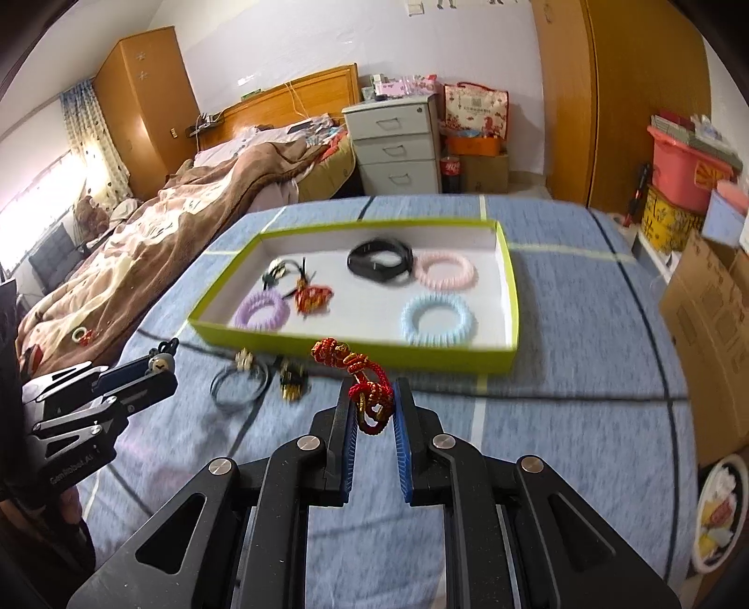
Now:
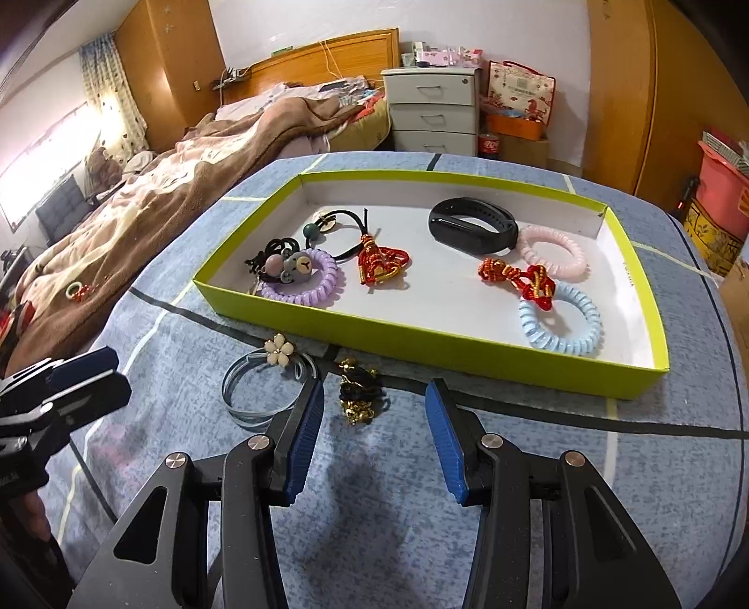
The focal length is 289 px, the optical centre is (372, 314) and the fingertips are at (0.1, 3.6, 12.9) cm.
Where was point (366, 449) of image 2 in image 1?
[295, 419]
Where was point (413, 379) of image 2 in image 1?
[327, 372]
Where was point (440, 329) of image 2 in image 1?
[347, 338]
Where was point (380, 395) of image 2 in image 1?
[306, 382]
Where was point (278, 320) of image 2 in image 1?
[245, 343]
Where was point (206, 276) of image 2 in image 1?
[196, 316]
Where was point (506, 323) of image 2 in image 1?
[392, 329]
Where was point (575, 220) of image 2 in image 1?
[473, 239]
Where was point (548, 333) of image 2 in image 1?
[423, 332]
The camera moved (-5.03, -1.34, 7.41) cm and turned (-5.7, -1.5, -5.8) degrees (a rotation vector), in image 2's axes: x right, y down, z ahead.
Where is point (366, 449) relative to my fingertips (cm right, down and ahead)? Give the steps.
In image 1: (295, 419)
Lens distortion: small
Corrected for the turn = (295, 419) rotated by (5.7, 1.5, 5.8) degrees = (297, 379)
Disparity in y = 379 - 449 = -70 px
Pixels from centre = 379 - 314 = 65 px
Depth = (focal length · move down - pixels from centre · move ahead) / disparity = (289 · (-1.34) - 65 · 7.41) / (-70) = (-387.26 - 481.65) / (-70) = -868.91 / (-70) = 12.4 cm
Right of the camera ≈ -0.3 cm
Down from the camera ≈ 6.2 cm
Offset = (right, down, depth) - fingertips = (-0.3, 6.2, 12.4) - (0.1, 3.6, 12.9) = (-0.4, 2.6, -0.5) cm
Between the fingers? no
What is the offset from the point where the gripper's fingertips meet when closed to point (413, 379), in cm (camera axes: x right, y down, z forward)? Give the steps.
In image 1: (327, 372)
Lens distortion: small
Corrected for the turn = (327, 372) rotated by (5.7, 1.5, 5.8) degrees = (331, 338)
Disparity in x = 331 - 413 = -82 px
Pixels from centre = 331 - 372 = -41 px
Depth = (focal length · move right - pixels from centre · move ahead) / disparity = (289 · (-5.03) - (-41) · 7.41) / (-82) = (-1453.67 - (-303.81)) / (-82) = -1149.86 / (-82) = 14.0 cm
Right of the camera = (x - centre x) · depth / focal length = (413 - 372) · 14.0 / 289 = 2.0 cm
Down from the camera = (y - centre y) · depth / focal length = (379 - 314) · 14.0 / 289 = 3.1 cm
Offset = (right, down, depth) - fingertips = (2.0, 3.1, 14.0) - (0.1, 3.6, 12.9) = (1.9, -0.5, 1.1) cm
Between the fingers? maybe
